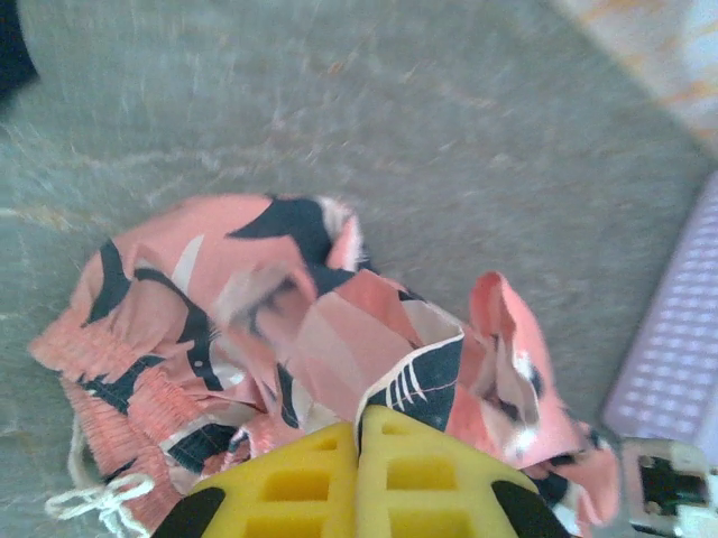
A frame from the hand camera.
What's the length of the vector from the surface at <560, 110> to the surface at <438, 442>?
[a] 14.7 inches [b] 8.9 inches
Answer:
a
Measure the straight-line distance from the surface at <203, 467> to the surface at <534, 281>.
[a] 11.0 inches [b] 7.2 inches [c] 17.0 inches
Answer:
a
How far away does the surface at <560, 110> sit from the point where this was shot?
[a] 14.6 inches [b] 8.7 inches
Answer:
a
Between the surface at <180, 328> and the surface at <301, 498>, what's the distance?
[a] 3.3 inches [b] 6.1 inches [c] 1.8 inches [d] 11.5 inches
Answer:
b
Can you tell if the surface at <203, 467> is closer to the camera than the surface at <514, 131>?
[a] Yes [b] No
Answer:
a
